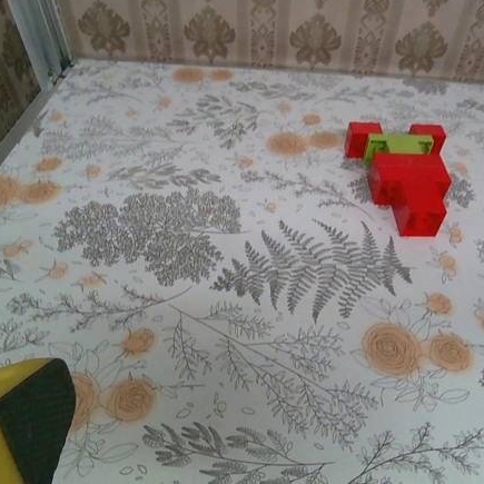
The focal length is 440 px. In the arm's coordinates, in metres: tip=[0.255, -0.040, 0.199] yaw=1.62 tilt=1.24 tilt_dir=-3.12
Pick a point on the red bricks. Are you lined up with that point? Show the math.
Red bricks: at (410, 178)
Where the gripper would land if it went straight down: below the picture
Offset right in the picture ~ 0.125 m
Offset up in the picture ~ 0.249 m
Picture right, in the arm's axes = (cos(yaw), sin(yaw)) = (cos(1.62), sin(1.62)) = (-0.049, 0.999)
Picture up, in the arm's axes = (-sin(yaw), cos(yaw)) = (-0.999, -0.049)
Move = offset right * picture right + offset up * picture up = 0.125 * (-0.049, 0.999) + 0.249 * (-0.999, -0.049) = (-0.255, 0.113) m
Goal = tip + move = (0.255, -0.040) + (-0.255, 0.113) = (0.000, 0.073) m
Distance to move = sqrt((-0.255)**2 + 0.113**2) = 0.279 m
Lined up (within 0.02 m)? 0.279 >= 0.02, so no
